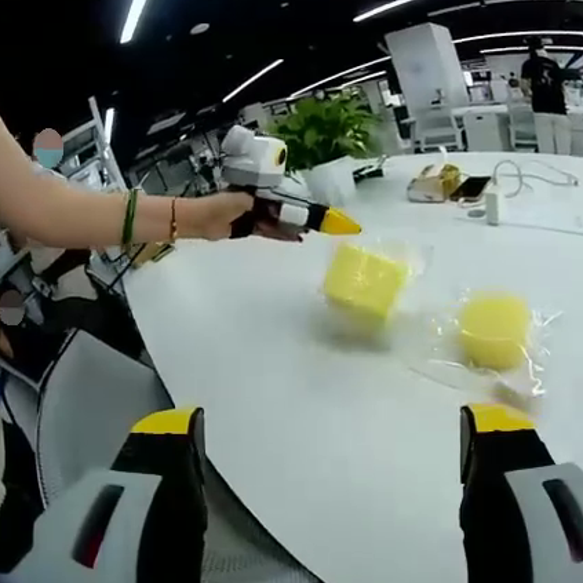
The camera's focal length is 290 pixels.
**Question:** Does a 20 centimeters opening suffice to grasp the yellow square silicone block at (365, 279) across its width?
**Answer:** Yep

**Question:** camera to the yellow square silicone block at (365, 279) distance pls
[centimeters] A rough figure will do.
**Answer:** 34 centimeters

